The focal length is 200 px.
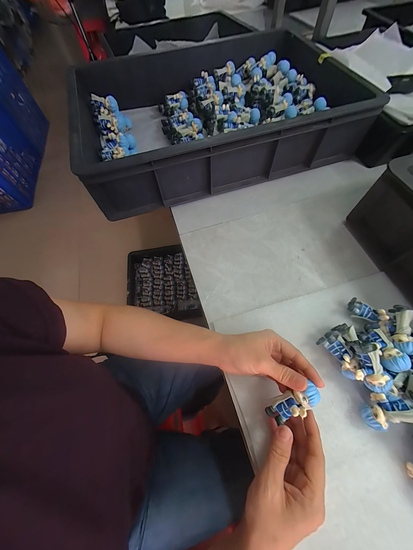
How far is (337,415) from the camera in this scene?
26.2 cm

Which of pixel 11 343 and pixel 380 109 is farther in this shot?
pixel 380 109

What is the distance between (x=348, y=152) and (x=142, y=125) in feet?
1.79

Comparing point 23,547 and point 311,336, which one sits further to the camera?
point 311,336

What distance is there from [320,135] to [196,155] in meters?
0.26

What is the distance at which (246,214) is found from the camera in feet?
1.39

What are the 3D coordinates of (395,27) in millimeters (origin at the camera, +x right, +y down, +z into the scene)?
(546, -716, 581)

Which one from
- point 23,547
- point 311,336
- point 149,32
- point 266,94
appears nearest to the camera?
point 23,547

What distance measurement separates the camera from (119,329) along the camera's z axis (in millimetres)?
294

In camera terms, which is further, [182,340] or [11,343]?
[182,340]

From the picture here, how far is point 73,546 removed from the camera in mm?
158

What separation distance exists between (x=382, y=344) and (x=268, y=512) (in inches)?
9.14

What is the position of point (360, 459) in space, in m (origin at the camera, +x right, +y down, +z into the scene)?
(0.186, 0.223, 0.243)

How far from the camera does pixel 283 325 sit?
1.026 feet

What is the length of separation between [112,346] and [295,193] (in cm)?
46.9

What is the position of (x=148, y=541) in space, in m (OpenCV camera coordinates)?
(-0.098, 0.446, 0.337)

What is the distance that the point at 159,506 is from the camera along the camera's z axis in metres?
0.35

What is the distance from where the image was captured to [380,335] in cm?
27.6

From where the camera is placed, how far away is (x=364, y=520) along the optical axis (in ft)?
0.72

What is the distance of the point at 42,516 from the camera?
0.467 feet

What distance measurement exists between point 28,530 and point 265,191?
1.776ft

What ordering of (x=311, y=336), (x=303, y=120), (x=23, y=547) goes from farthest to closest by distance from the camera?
(x=303, y=120) > (x=311, y=336) > (x=23, y=547)

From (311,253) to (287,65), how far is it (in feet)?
1.76
